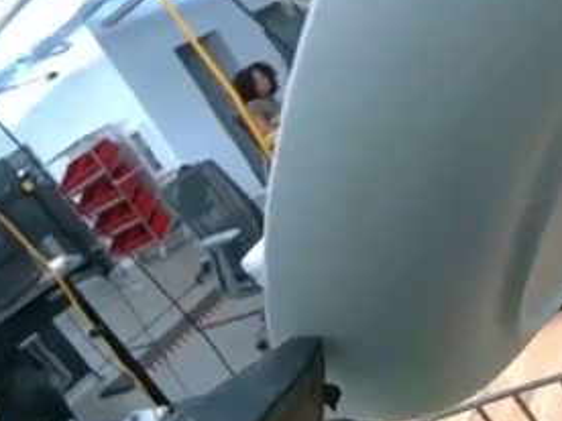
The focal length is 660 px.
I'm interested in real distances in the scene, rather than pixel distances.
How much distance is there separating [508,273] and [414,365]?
0.02 meters

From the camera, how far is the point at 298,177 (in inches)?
3.96

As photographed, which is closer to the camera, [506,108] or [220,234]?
[506,108]

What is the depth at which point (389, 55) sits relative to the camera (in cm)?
8.8

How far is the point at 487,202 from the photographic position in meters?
0.09

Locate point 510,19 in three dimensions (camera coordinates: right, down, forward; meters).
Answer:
(0.029, -0.025, 0.082)

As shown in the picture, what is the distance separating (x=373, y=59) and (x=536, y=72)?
0.02 meters

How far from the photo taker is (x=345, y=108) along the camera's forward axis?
0.307ft

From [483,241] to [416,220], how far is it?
11 mm

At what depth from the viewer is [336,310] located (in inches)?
4.17

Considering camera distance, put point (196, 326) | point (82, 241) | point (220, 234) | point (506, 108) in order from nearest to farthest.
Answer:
point (506, 108) < point (82, 241) < point (220, 234) < point (196, 326)

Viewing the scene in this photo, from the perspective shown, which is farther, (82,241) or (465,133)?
(82,241)

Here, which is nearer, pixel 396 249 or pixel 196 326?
pixel 396 249

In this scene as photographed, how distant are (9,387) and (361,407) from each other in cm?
307.2

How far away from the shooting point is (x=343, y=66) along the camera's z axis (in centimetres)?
9.2

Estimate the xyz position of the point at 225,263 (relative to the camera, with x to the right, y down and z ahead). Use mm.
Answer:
(-282, 288, 3682)

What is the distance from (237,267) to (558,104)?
142.03 inches

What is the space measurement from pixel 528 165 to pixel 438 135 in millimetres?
14

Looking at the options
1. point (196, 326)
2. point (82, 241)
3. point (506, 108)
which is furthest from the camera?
point (196, 326)

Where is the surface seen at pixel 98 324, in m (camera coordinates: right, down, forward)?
(-0.776, 0.505, 3.084)

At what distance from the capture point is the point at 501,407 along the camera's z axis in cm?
71.0

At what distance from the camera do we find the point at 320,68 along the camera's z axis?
0.310 ft

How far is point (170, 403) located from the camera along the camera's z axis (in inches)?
132.90
